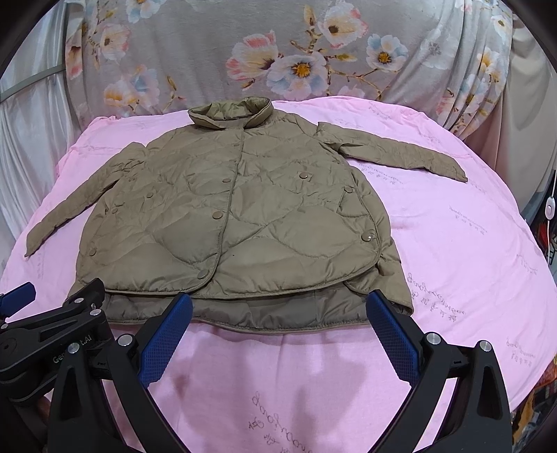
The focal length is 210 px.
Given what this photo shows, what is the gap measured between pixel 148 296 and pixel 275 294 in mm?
119

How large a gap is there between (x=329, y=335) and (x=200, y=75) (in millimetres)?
761

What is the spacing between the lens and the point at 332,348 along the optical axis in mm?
163

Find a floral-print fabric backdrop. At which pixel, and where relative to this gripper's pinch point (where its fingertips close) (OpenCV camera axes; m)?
(244, 52), offset (-0.112, -0.596, 0.352)

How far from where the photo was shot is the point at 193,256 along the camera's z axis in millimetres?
196

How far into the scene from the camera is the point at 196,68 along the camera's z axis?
1.630 ft

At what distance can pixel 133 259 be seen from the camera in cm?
19.4

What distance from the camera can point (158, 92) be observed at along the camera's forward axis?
1.754ft

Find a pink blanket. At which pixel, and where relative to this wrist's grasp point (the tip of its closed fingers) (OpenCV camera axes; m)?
(453, 244), offset (0.257, -0.021, 0.114)

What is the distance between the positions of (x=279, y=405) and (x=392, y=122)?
805mm

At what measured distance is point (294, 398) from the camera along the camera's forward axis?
133 mm

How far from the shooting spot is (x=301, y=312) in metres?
0.169

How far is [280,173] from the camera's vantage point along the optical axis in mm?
278

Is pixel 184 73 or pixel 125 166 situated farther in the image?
pixel 184 73

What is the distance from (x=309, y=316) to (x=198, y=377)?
11.0 cm

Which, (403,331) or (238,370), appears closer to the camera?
(403,331)

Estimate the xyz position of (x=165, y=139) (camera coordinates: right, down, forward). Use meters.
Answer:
(-0.282, -0.232, 0.439)

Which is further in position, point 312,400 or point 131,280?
point 131,280

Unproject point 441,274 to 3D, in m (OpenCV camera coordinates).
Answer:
(0.205, 0.051, 0.213)
